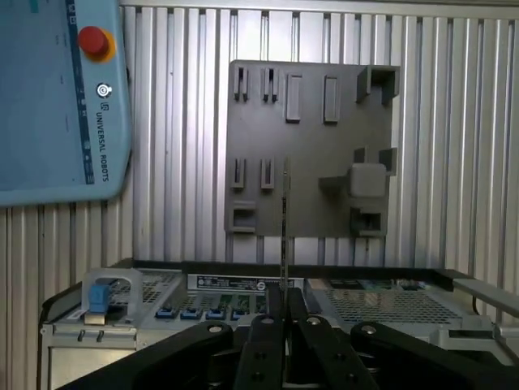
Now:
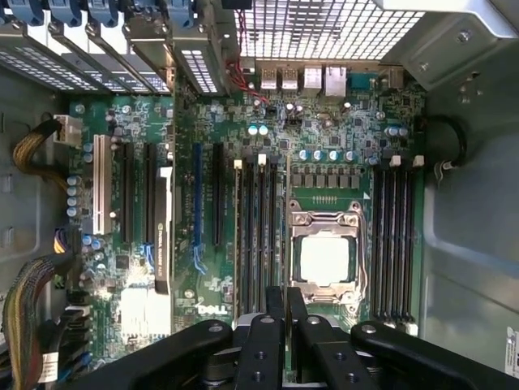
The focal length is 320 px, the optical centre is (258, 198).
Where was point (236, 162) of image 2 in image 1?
hidden
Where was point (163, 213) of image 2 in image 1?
out of view
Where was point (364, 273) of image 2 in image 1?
out of view
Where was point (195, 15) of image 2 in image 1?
hidden
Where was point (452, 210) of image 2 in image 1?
out of view
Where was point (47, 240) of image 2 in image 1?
out of view
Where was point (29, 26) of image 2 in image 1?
hidden
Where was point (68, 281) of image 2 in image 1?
out of view
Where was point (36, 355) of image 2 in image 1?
out of view
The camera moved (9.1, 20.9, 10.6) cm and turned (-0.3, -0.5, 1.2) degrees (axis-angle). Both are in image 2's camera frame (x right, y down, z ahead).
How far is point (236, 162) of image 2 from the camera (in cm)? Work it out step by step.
Same point in image 1: hidden, so can't triangulate
Estimated depth ≈ 26.7 cm
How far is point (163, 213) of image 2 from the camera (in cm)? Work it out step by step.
Same point in image 1: out of view, so can't triangulate
Estimated depth ≈ 22.0 cm
